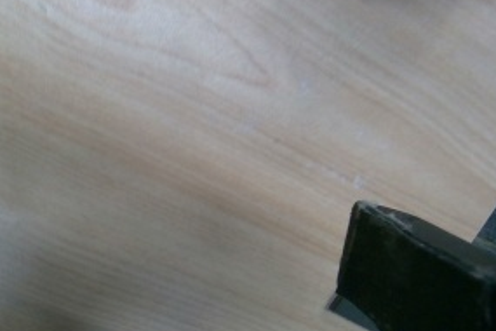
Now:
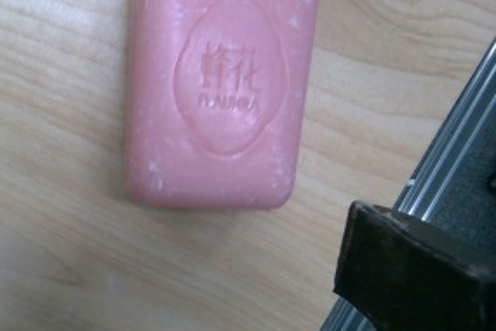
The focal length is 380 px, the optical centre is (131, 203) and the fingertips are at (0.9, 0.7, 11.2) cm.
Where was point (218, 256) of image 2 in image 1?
[428, 54]
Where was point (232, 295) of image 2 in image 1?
[437, 107]
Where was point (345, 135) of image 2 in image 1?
out of view
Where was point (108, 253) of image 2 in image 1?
[303, 44]
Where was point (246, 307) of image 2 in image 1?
[451, 124]
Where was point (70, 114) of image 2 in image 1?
out of view
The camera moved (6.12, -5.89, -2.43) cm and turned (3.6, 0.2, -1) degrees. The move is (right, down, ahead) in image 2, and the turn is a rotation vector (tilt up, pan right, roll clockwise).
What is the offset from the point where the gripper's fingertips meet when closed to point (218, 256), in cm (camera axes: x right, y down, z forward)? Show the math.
Match in image 1: (428, 54)
Lens distortion: small
Without the rotation = (428, 54) rotated by (-3.6, -0.2, 1) degrees = (422, 86)
Parallax in x = 422 − 218 = 204 px
Pixels from centre = 422 − 131 = 291 px
Depth = (focal length × move right − pixels from centre × move ahead) / parallax = (380 × 6.12 − 291 × (-2.43)) / 204 = (2325.6 − (-707.13)) / 204 = 3032.73 / 204 = 14.9 cm
Right of the camera = (x − centre x) × depth / focal length = (218 − 131) × 14.9 / 380 = 3.4 cm
Down from the camera = (y − centre y) × depth / focal length = (256 − 203) × 14.9 / 380 = 2.1 cm
From the fingertips = (right, down, depth) − fingertips = (3.4, 2.1, 14.9) − (0.9, 0.7, 11.2) = (2.5, 1.4, 3.7) cm
Between the fingers? no
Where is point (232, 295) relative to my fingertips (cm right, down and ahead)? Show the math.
Match in image 1: (437, 107)
Lens distortion: small
Without the rotation = (437, 107) rotated by (-3.6, -0.2, 1) degrees = (432, 137)
Parallax in x = 432 − 232 = 200 px
Pixels from centre = 432 − 131 = 301 px
Depth = (focal length × move right − pixels from centre × move ahead) / parallax = (380 × 6.12 − 301 × (-2.43)) / 200 = (2325.6 − (-731.43)) / 200 = 3057.03 / 200 = 15.3 cm
Right of the camera = (x − centre x) × depth / focal length = (232 − 131) × 15.3 / 380 = 4.1 cm
Down from the camera = (y − centre y) × depth / focal length = (295 − 203) × 15.3 / 380 = 3.7 cm
From the fingertips = (right, down, depth) − fingertips = (4.1, 3.7, 15.3) − (0.9, 0.7, 11.2) = (3.2, 3.0, 4.1) cm
Between the fingers? no
